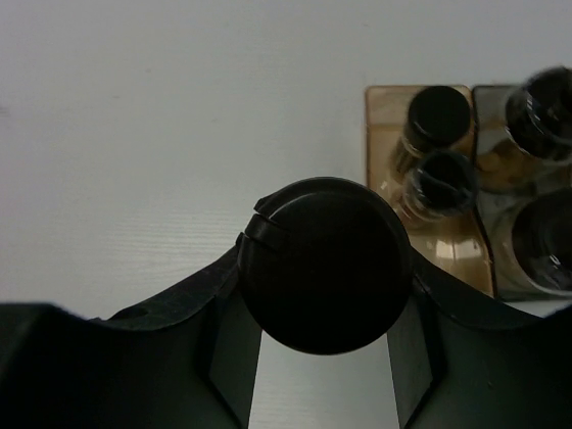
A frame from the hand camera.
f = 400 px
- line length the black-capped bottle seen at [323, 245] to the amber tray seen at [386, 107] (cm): 24.5
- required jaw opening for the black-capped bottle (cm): 4.4
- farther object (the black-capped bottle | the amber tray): amber tray
